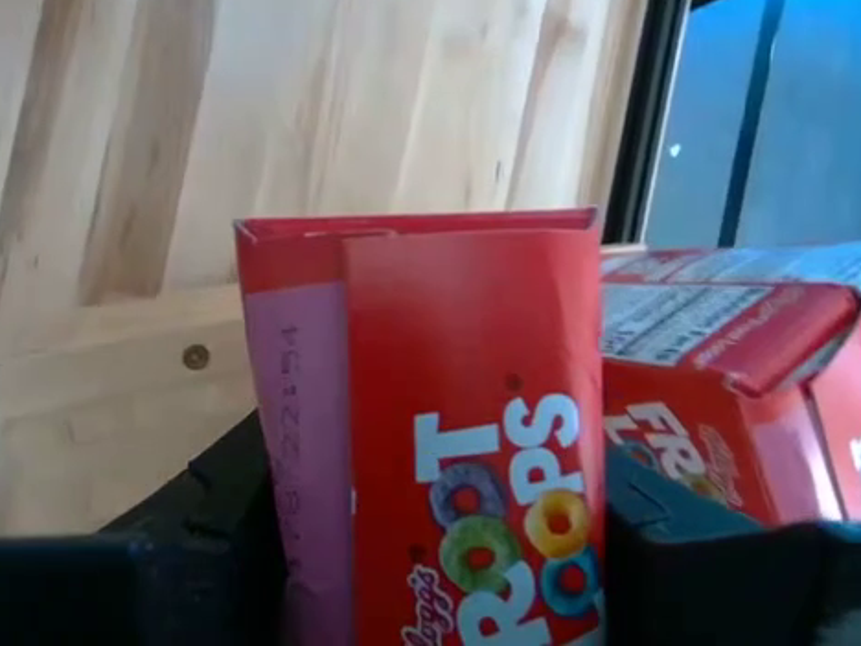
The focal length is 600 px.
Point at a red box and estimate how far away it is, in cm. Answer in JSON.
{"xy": [425, 313], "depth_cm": 6.2}
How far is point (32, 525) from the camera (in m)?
0.18
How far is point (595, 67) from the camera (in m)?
0.46
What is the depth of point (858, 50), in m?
1.94
